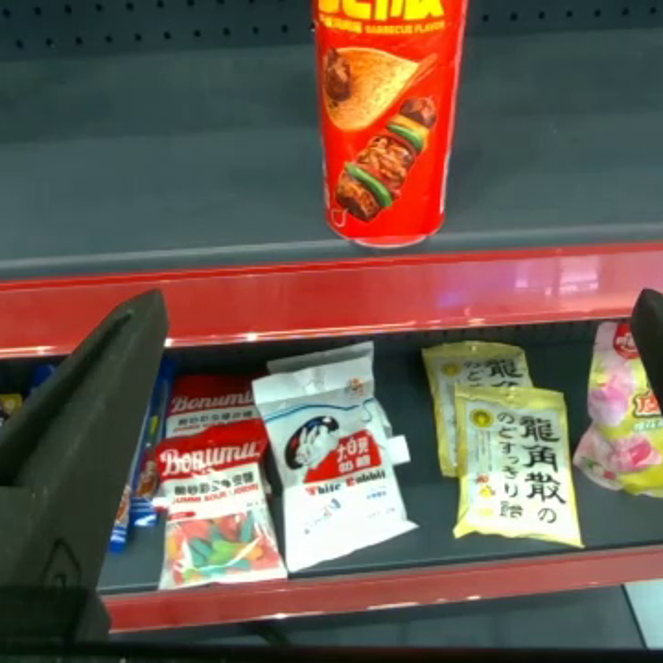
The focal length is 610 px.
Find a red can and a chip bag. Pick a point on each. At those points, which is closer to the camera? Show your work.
Red can: at (385, 39), depth ~ 24.1 cm
Chip bag: at (472, 361), depth ~ 78.3 cm
Comparison: 24.1 < 78.3
Closer: red can
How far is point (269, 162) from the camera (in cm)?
38.8
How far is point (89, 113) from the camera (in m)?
0.449
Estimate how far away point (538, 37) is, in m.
0.530
